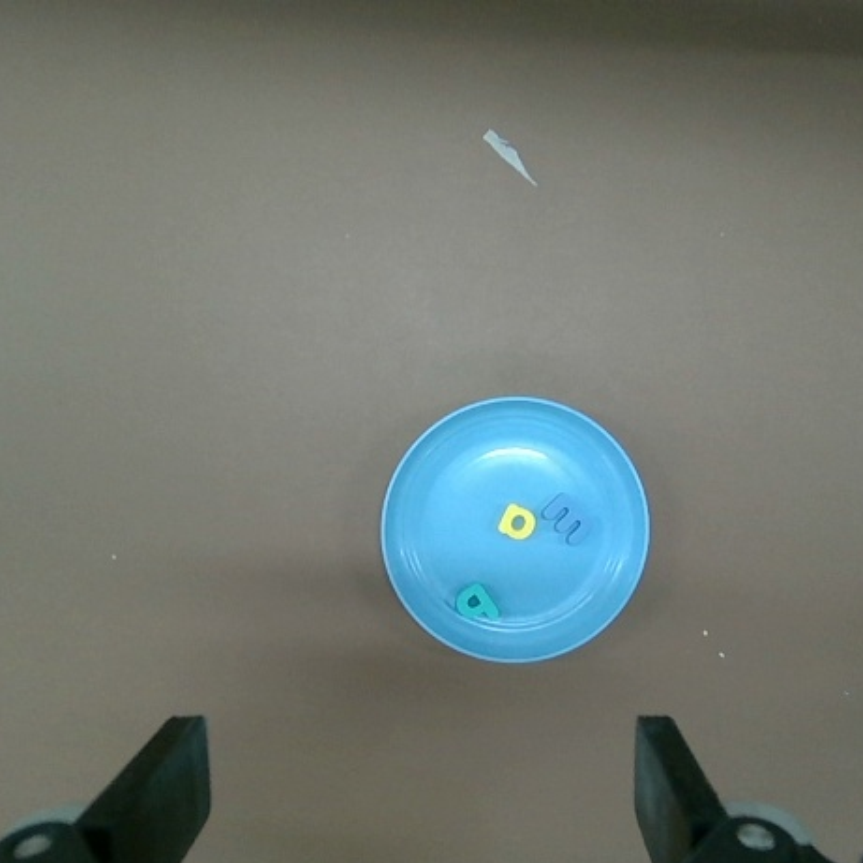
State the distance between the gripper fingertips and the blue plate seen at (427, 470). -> 0.384 m away.
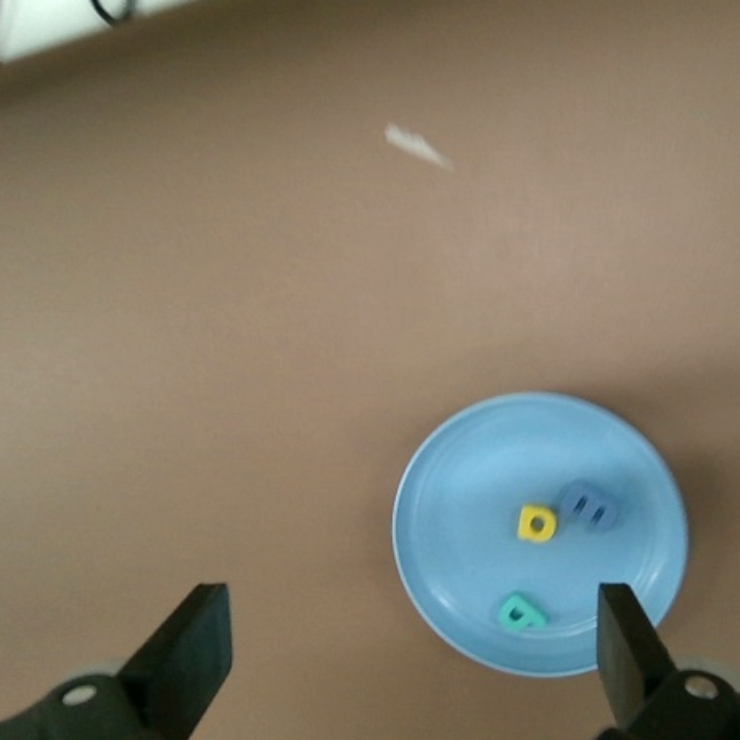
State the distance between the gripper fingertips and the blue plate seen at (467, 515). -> 0.289 m away.
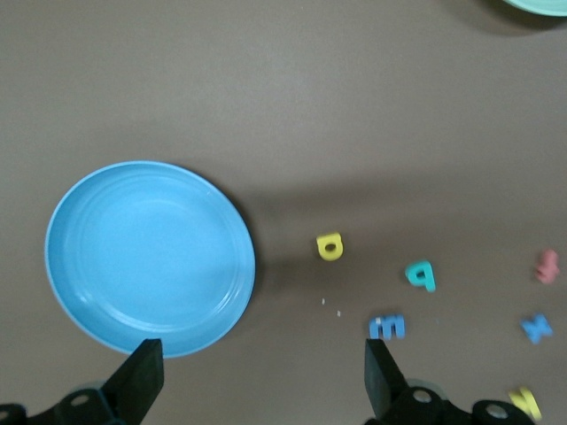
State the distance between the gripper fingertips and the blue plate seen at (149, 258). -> 0.220 m away.
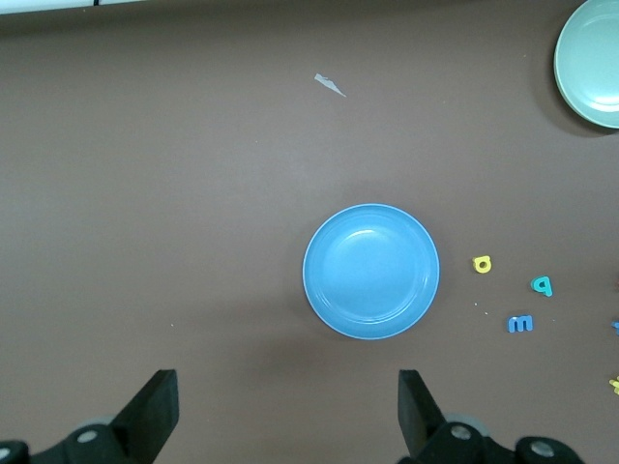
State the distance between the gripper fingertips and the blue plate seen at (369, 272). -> 0.405 m away.
